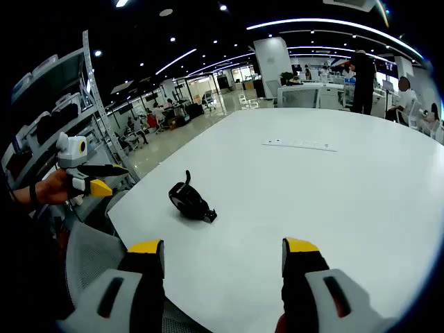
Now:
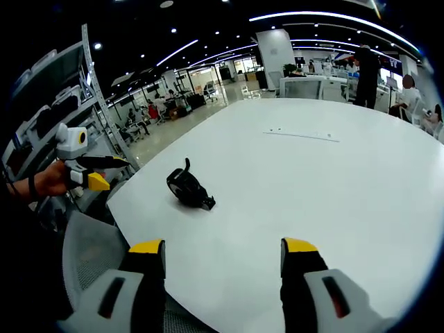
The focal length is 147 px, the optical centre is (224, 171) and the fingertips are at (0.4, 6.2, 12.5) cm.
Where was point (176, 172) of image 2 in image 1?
[178, 186]
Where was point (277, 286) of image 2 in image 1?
[278, 287]
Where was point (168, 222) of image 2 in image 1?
[169, 232]
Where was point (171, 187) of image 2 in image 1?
[173, 200]
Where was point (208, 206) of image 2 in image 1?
[210, 218]
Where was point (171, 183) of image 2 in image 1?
[173, 196]
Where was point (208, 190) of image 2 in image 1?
[209, 203]
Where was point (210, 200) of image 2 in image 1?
[212, 213]
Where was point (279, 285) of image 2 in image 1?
[281, 285]
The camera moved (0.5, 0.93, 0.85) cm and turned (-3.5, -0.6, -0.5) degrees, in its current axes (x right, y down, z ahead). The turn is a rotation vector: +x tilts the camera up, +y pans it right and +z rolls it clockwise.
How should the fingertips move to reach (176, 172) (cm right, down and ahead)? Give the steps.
Match in image 1: (178, 186)
Lens distortion: small
Corrected for the turn = (178, 186) rotated by (3.5, 0.6, 0.5) degrees = (180, 177)
Disparity in y = 177 − 172 = 5 px, too small to triangulate
Depth by eye ≈ 32.7 cm
Right of the camera ≈ -11.1 cm
Down from the camera ≈ 0.1 cm
From the fingertips = (right, down, depth) − fingertips = (-11.1, 0.1, 32.7) − (0.4, 6.2, 12.5) = (-11.5, -6.1, 20.2) cm
Would closing now pinch that exact spot? no
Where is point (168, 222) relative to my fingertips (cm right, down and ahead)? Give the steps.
Match in image 1: (169, 232)
Lens distortion: too large to triangulate
Depth by eye ≈ 32.1 cm
Right of the camera ≈ -13.6 cm
Down from the camera ≈ 12.2 cm
From the fingertips = (right, down, depth) − fingertips = (-13.6, 12.2, 32.1) − (0.4, 6.2, 12.5) = (-14.0, 6.0, 19.6) cm
Would closing now pinch that exact spot? no
